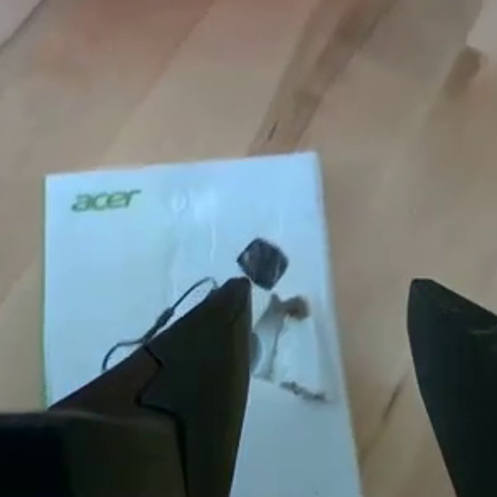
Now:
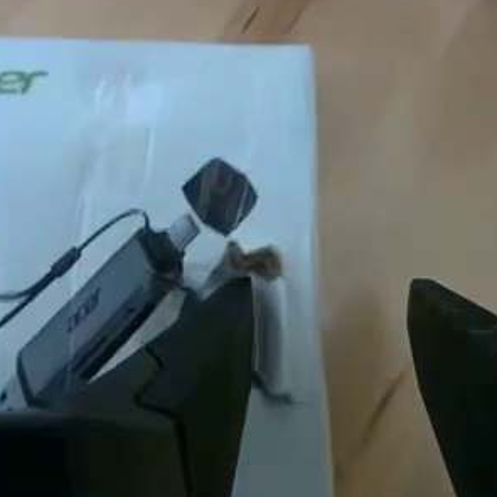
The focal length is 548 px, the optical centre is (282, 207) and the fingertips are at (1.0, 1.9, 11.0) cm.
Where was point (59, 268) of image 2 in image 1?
[161, 322]
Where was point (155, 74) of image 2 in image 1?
[210, 184]
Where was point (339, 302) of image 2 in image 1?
[354, 330]
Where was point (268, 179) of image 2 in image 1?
[294, 250]
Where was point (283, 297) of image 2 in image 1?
[313, 330]
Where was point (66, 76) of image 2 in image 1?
[153, 192]
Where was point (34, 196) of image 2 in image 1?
[140, 275]
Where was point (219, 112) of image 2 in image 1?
[256, 206]
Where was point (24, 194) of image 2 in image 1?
[133, 275]
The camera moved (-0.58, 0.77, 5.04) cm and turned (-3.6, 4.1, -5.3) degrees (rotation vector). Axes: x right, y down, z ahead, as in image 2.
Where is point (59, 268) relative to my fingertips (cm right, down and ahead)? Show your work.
Match in image 1: (161, 322)
Lens distortion: small
Corrected for the turn = (161, 322) rotated by (3.6, -4.1, 5.3) degrees = (112, 275)
Parallax in x = 112 − 59 = 53 px
Pixels from centre = 112 − 282 = -170 px
Depth = (focal length × move right − pixels from centre × move ahead) / parallax = (548 × (-0.58) − (-170) × 5.04) / 53 = (-317.84 − (-856.8)) / 53 = 538.96 / 53 = 10.2 cm
Right of the camera = (x − centre x) × depth / focal length = (59 − 282) × 10.2 / 548 = -4.2 cm
Down from the camera = (y − centre y) × depth / focal length = (268 − 207) × 10.2 / 548 = 1.1 cm
From the fingertips = (right, down, depth) − fingertips = (-4.2, 1.1, 10.2) − (1.0, 1.9, 11.0) = (-5.2, -0.8, -0.8) cm
Is that point where the fingertips would close? no
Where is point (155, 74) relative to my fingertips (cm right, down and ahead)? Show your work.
Match in image 1: (210, 184)
Lens distortion: small
Corrected for the turn = (210, 184) rotated by (3.6, -4.1, 5.3) degrees = (173, 140)
Parallax in y = 140 − 74 = 66 px
Pixels from centre = 140 − 207 = -67 px
Depth = (focal length × move down − pixels from centre × move ahead) / parallax = (548 × 0.77 − (-67) × 5.04) / 66 = (421.96 − (-337.68)) / 66 = 759.64 / 66 = 11.5 cm
Right of the camera = (x − centre x) × depth / focal length = (155 − 282) × 11.5 / 548 = -2.7 cm
Down from the camera = (y − centre y) × depth / focal length = (74 − 207) × 11.5 / 548 = -2.8 cm
From the fingertips = (right, down, depth) − fingertips = (-2.7, -2.8, 11.5) − (1.0, 1.9, 11.0) = (-3.7, -4.7, 0.5) cm
Is that point where the fingertips would close? no
